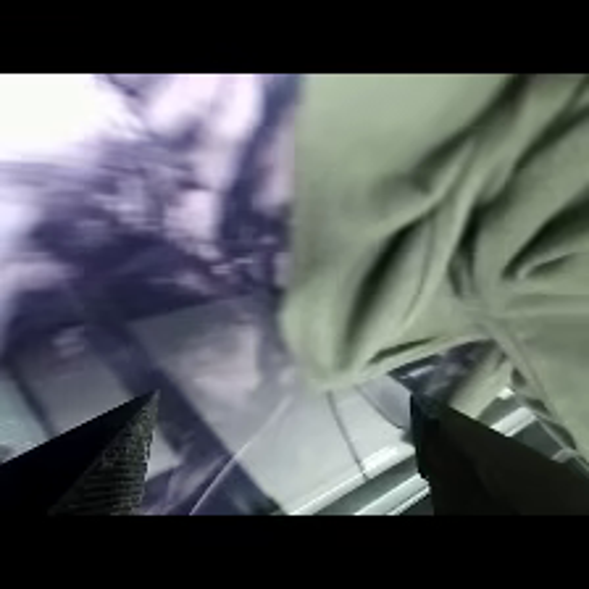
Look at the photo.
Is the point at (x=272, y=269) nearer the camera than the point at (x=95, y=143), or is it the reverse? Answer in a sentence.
In the comparison between the point at (x=272, y=269) and the point at (x=95, y=143), the closer to the camera is the point at (x=95, y=143).
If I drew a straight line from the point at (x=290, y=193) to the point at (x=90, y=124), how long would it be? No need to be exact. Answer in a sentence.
As the crow flies, the point at (x=290, y=193) to the point at (x=90, y=124) is 7 cm.
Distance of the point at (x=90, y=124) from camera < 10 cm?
nope
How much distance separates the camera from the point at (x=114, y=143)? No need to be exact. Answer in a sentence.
From the look of it, the point at (x=114, y=143) is 14 cm from the camera.
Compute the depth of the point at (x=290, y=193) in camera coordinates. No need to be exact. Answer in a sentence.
Looking through the camera, the point at (x=290, y=193) is about 19 cm away.
